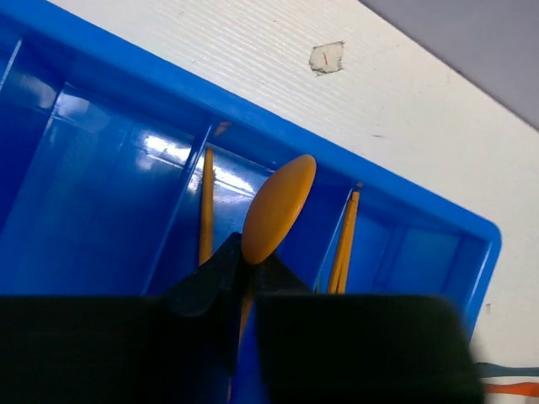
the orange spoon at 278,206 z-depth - 112 mm
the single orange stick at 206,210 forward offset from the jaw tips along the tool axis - 50 mm
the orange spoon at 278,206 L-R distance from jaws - right: 11 mm
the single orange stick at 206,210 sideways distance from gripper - left: 31 mm
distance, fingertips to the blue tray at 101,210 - 104 mm
